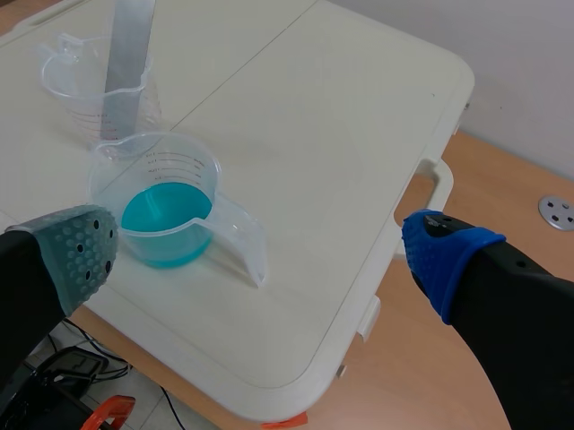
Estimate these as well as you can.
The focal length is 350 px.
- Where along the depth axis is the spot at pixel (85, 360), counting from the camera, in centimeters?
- Roughly 51 cm from the viewpoint.
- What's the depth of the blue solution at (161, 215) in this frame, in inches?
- It's roughly 12 in from the lens.
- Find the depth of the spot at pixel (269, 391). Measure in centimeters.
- Roughly 27 cm.
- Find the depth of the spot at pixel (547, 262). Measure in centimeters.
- It's roughly 60 cm from the lens.
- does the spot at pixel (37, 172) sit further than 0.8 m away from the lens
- no
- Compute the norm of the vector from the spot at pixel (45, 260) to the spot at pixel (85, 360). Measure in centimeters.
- About 53 cm apart.
